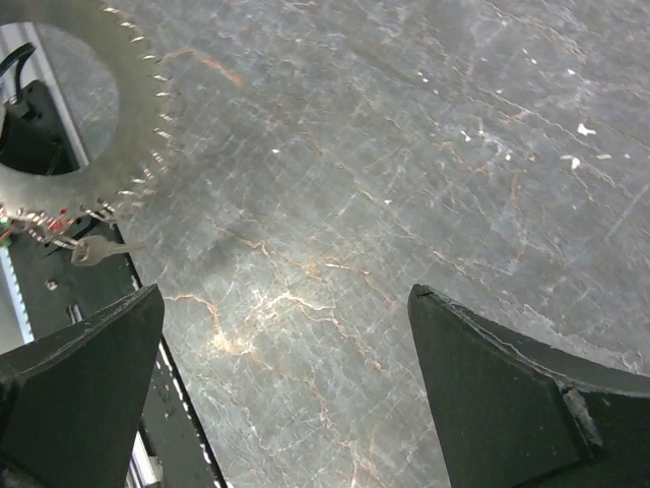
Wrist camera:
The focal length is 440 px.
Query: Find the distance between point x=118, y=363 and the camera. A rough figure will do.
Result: 11 cm.
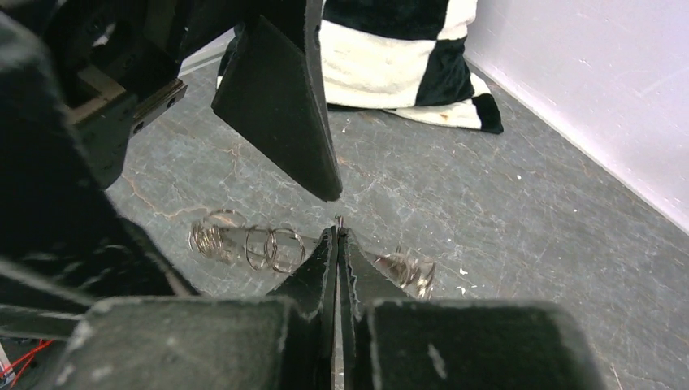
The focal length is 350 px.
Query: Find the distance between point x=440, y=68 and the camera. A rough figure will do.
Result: 52 cm.
